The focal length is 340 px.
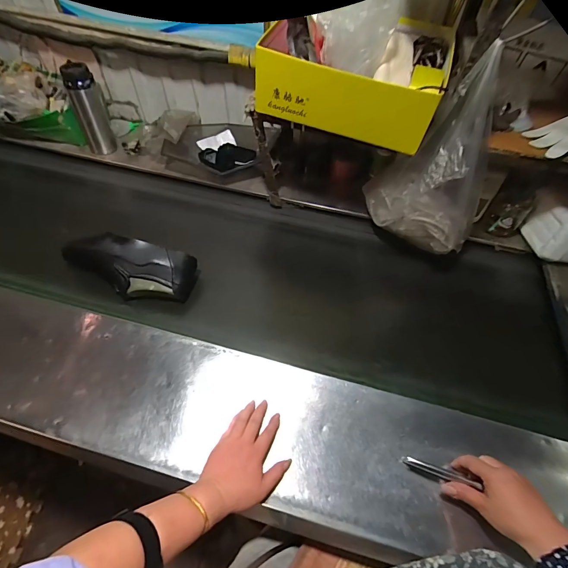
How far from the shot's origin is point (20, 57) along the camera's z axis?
3.570 feet

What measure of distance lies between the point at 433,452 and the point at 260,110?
0.715 meters

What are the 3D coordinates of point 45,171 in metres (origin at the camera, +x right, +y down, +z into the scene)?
(-0.755, -0.357, 1.082)

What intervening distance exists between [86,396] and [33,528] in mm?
941

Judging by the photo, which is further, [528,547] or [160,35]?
[160,35]

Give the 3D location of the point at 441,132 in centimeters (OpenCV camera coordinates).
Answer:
(28.6, -27.5, 62.2)

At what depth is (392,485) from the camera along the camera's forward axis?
544 mm

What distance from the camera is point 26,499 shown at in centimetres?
115.0

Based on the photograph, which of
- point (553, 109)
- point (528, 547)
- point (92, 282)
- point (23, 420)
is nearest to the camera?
point (528, 547)

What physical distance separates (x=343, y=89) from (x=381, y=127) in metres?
0.095

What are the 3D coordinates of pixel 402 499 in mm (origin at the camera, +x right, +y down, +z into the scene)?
(186, 336, 534)

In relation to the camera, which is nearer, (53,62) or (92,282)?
(92,282)

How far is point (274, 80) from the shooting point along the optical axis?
2.093ft

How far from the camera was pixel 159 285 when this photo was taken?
2.390ft

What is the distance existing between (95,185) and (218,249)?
1.695 ft

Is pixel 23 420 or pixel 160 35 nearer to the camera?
pixel 23 420

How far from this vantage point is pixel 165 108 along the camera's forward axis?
109.1 cm

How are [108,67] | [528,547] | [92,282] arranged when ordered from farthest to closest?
[108,67] → [92,282] → [528,547]

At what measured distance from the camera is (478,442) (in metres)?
0.577

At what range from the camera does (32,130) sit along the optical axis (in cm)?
102.6

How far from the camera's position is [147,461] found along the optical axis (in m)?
0.530

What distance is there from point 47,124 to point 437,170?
107.6cm

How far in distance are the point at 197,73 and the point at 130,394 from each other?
0.892m
